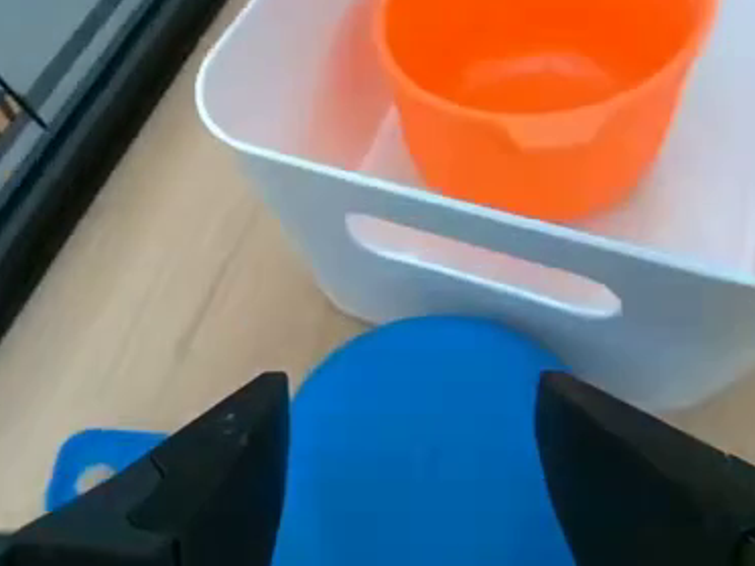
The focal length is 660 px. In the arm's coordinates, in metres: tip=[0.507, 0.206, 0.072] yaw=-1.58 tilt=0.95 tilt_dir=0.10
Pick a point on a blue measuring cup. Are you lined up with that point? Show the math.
Blue measuring cup: pixel (419, 465)
Going straight down, the gripper lands at: (421, 464)
Error right in the picture ≈ -0.001 m
Error up in the picture ≈ -0.001 m
Picture right, in the arm's axes = (cos(yaw), sin(yaw)) = (cos(-1.58), sin(-1.58)) = (-0.009, -1.000)
Picture up, in the arm's axes = (-sin(yaw), cos(yaw)) = (1.000, -0.009)
Move = error right * picture right + error up * picture up = -0.001 * (-0.009, -1.000) + (-0.001) * (1.000, -0.009) = (-0.001, 0.001) m
New position = tip + move = (0.507, 0.206) + (-0.001, 0.001) = (0.506, 0.207) m
Distance to move = sqrt((-0.001)^2 + 0.001^2) = 0.001 m
Lined up (within 0.02 m)? 0.001 < 0.02, so yes
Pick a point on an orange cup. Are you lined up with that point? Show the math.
Orange cup: pixel (538, 59)
Going straight down, the gripper lands at: (421, 464)
Error right in the picture ≈ 0.046 m
Error up in the picture ≈ 0.136 m
Picture right, in the arm's axes = (cos(yaw), sin(yaw)) = (cos(-1.58), sin(-1.58)) = (-0.009, -1.000)
Picture up, in the arm's axes = (-sin(yaw), cos(yaw)) = (1.000, -0.009)
Move = error right * picture right + error up * picture up = 0.046 * (-0.009, -1.000) + 0.136 * (1.000, -0.009) = (0.136, -0.047) m
New position = tip + move = (0.507, 0.206) + (0.136, -0.047) = (0.643, 0.159) m
Distance to move = sqrt(0.136^2 + (-0.047)^2) = 0.144 m
Lined up (within 0.02 m)? 0.144 >= 0.02, so no
